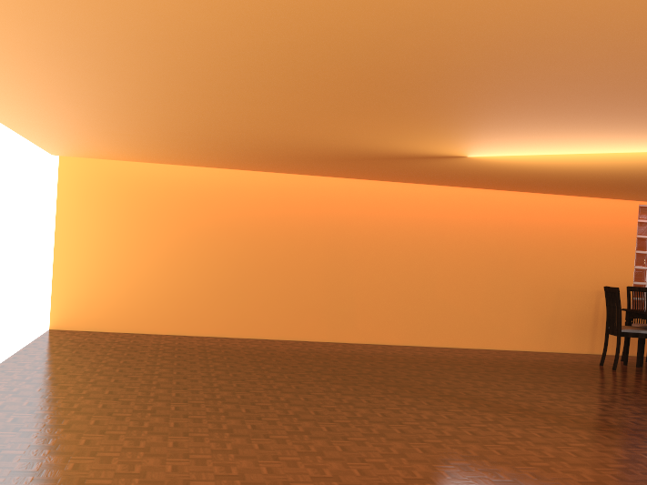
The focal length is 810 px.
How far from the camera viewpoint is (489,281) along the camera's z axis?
887cm

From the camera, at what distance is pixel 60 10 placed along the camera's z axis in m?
2.58

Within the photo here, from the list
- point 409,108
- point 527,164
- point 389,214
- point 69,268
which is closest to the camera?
point 409,108

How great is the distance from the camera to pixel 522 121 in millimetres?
4135

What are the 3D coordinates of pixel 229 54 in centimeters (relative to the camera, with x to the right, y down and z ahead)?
(-35, -71, 304)

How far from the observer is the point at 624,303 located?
9.15 m

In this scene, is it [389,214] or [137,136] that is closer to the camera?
[137,136]

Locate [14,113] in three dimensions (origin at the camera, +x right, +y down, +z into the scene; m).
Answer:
(-1.91, -0.80, 4.98)

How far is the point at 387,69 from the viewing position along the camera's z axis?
3144 millimetres

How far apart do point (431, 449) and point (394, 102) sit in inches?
70.1

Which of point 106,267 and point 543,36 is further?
point 106,267

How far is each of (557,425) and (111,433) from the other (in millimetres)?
2708

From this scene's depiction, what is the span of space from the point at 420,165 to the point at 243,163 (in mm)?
1692

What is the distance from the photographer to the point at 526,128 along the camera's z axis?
4.36 m

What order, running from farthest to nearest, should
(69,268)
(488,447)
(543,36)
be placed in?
(69,268) > (488,447) > (543,36)

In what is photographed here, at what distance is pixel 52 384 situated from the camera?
5227 mm

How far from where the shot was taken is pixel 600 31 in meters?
2.46

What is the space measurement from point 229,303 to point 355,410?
3.58 m

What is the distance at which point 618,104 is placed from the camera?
3.54 meters

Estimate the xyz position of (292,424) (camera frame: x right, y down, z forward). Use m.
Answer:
(-0.18, 1.03, 4.53)

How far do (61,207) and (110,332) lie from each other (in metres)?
1.36

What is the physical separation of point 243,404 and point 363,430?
2.90ft

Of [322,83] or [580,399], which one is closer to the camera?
[322,83]
